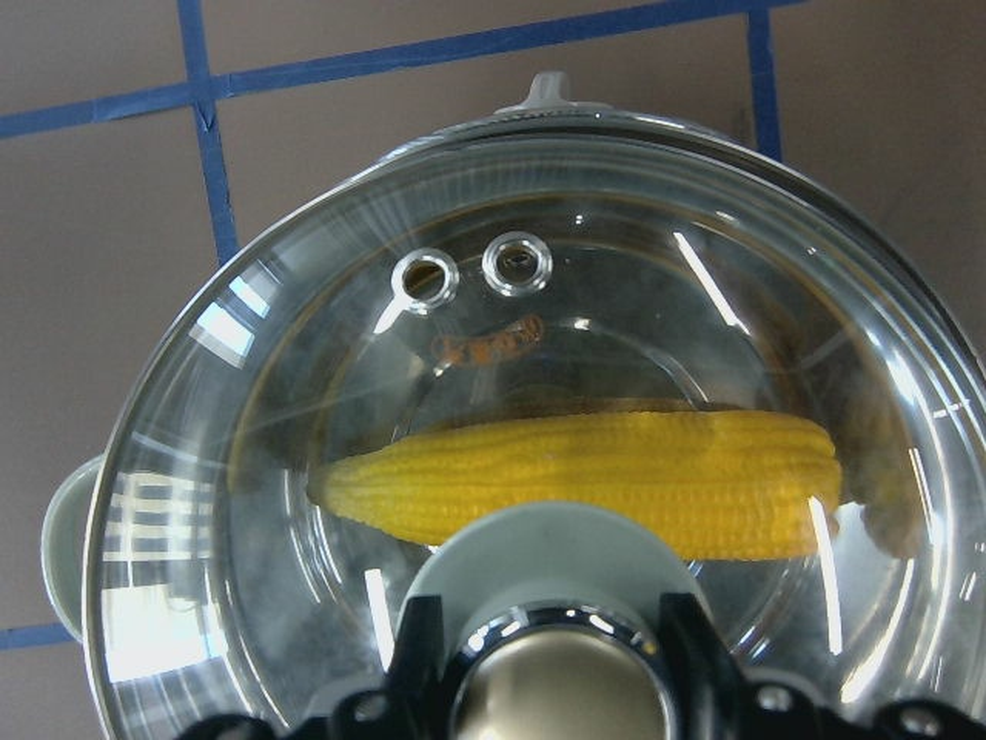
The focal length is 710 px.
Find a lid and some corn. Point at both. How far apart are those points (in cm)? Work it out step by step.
Lid: pixel (593, 262), depth ≈ 22.9 cm
Corn: pixel (720, 484), depth ≈ 22.3 cm
Difference in the image plane ≈ 8.0 cm
Depth difference = 22.9 − 22.3 = 0.6 cm
Straight-line distance = √(difference in the image plane² + depth difference²) = √(8.0² + 0.6²) = 8.0 cm
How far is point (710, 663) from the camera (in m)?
0.125
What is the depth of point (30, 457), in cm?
33.5
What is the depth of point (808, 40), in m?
0.299
